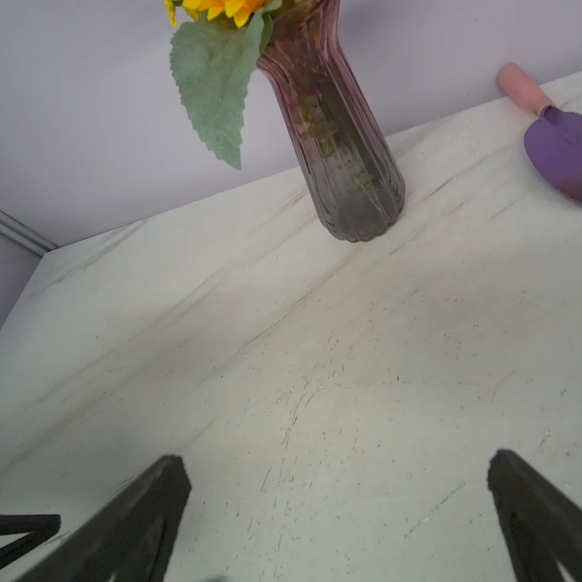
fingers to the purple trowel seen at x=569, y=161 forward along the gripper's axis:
10 inches
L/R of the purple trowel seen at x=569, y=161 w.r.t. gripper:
right
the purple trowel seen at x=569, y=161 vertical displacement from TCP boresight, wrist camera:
2 inches up
